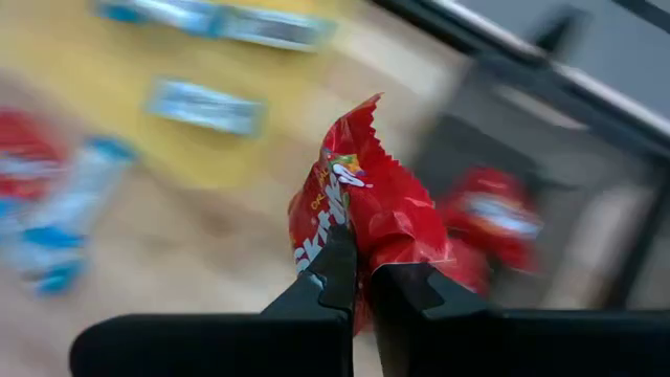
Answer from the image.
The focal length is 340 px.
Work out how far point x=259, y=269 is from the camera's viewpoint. 10.9 inches.
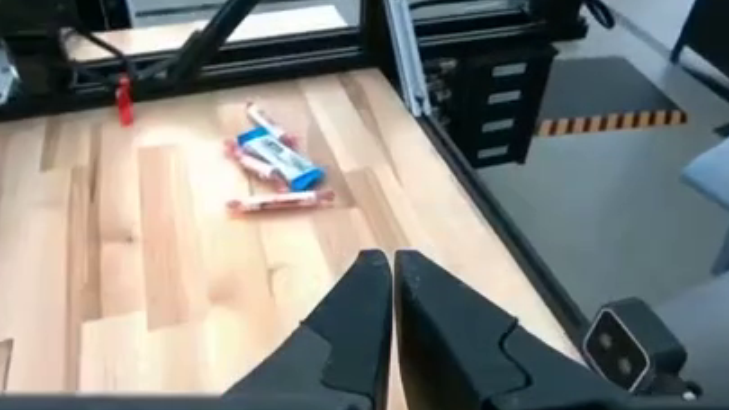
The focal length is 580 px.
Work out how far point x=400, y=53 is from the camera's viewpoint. 23.9 inches.
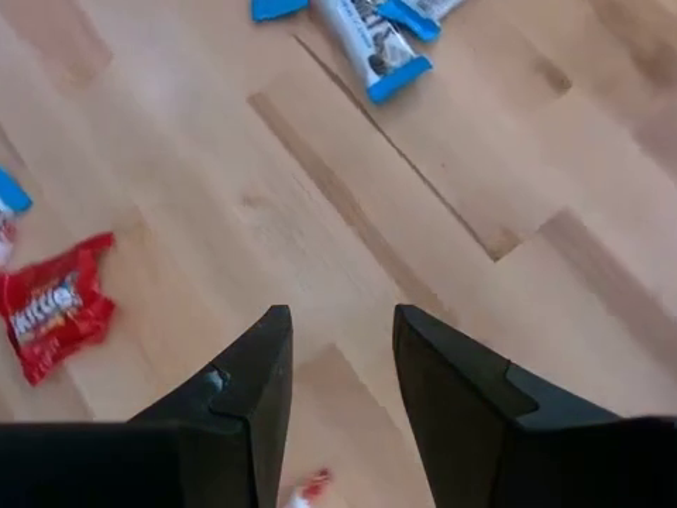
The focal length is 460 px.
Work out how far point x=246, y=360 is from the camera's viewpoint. 3.0 inches.
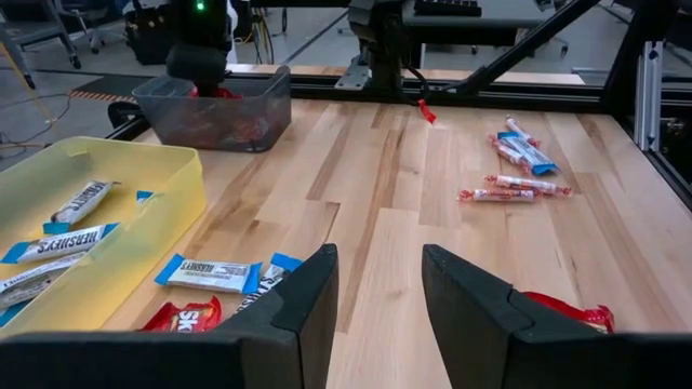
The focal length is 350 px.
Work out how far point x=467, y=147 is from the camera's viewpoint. 18.8 inches.
